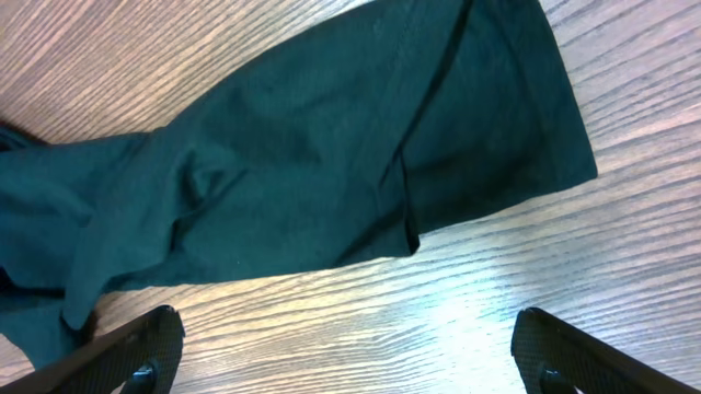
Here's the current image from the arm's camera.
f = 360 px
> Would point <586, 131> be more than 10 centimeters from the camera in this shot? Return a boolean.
true
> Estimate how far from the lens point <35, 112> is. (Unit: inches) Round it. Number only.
11
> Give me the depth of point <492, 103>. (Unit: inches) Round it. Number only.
7
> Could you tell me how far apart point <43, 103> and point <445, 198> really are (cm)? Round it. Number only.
32
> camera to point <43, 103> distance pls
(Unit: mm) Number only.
279
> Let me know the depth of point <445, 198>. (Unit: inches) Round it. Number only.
8
